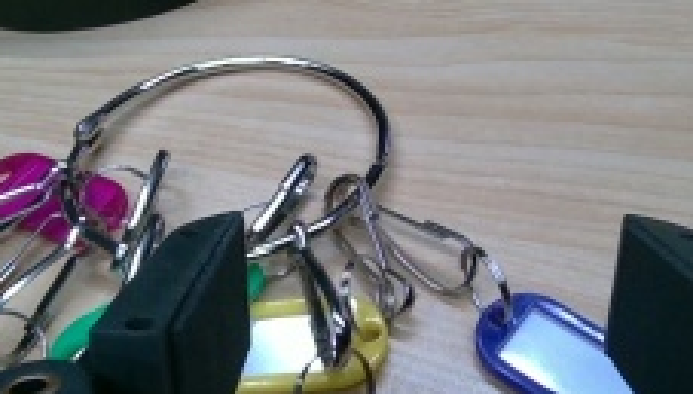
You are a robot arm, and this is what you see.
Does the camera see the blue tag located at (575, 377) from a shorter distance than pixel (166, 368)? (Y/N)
N

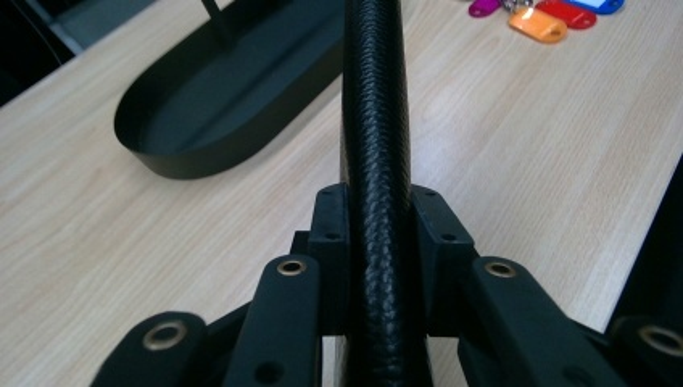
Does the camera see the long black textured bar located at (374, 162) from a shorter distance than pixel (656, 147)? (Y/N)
Y

